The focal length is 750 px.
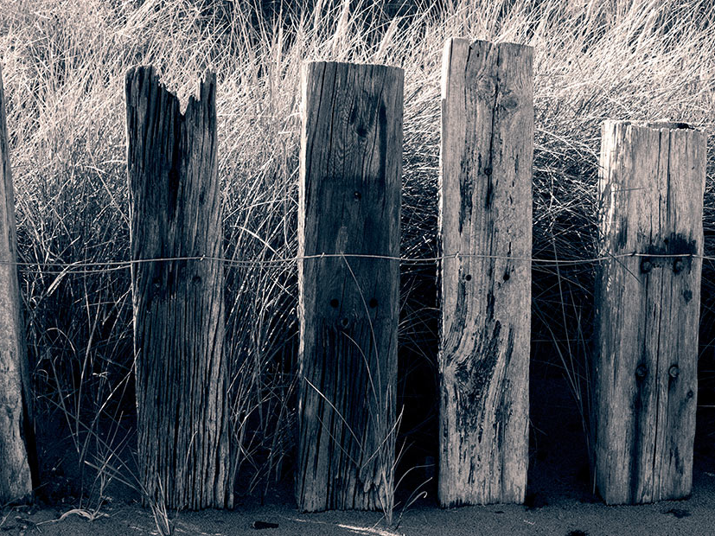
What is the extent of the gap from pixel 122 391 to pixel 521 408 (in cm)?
147

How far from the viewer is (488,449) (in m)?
2.28

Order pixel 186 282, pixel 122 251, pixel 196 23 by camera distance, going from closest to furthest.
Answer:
pixel 186 282 → pixel 122 251 → pixel 196 23

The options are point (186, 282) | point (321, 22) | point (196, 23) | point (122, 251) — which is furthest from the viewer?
point (196, 23)

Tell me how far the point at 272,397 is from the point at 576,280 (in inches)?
46.1

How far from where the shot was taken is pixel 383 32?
16.6 ft

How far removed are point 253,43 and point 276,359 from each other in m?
2.97

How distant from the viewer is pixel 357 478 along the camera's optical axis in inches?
88.4

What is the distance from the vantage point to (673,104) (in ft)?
11.7

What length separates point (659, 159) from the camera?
2.24 metres

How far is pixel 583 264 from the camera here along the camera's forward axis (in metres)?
2.82

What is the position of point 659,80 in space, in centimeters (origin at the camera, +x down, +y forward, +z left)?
(-93, 375, -150)

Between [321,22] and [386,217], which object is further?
[321,22]

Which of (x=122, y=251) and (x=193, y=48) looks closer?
(x=122, y=251)

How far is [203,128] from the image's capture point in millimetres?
2040

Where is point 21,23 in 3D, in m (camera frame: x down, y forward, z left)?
(-1.66, 5.05, 2.28)

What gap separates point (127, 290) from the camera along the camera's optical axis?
2646mm

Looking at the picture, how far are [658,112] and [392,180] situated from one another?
1.91 meters

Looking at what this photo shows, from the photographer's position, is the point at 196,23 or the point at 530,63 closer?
the point at 530,63

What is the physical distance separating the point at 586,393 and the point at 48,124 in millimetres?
2476

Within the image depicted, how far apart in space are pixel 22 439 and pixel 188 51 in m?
3.66

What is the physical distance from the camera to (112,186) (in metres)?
2.87

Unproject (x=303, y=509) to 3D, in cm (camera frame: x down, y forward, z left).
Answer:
(72, 224, 16)
